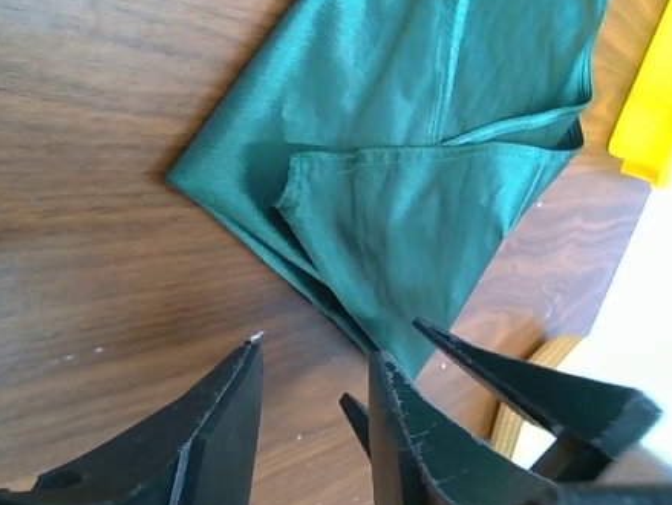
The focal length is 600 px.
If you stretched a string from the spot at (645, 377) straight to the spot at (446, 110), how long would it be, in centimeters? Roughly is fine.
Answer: ~67 cm.
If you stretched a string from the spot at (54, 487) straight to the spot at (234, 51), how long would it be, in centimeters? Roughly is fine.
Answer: ~15 cm.
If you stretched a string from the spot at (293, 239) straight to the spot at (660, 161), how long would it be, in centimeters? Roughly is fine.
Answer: ~38 cm.
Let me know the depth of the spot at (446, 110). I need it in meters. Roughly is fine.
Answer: ~0.29 m.
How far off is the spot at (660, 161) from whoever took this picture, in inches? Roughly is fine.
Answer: ~19 in.
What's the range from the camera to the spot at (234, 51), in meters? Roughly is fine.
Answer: ~0.19 m.
